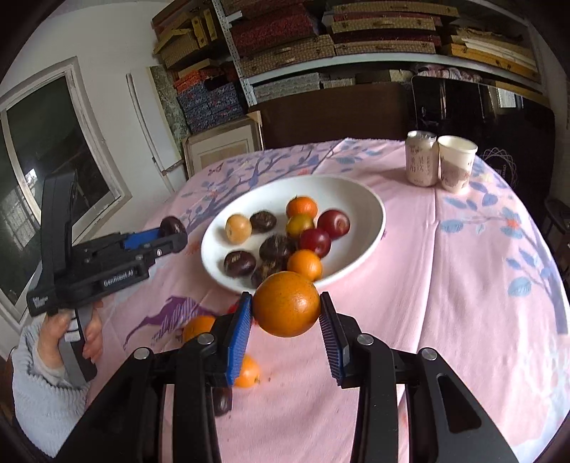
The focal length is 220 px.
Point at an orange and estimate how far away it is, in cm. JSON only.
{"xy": [287, 309], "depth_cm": 10.2}
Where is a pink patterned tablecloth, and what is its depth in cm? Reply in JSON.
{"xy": [445, 285], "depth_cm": 18.6}
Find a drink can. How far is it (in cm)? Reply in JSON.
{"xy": [422, 159], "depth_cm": 29.7}
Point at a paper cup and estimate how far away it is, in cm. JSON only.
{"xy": [456, 164], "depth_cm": 25.4}
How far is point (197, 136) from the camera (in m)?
1.319
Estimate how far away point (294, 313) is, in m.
0.102
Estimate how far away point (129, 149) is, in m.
1.053
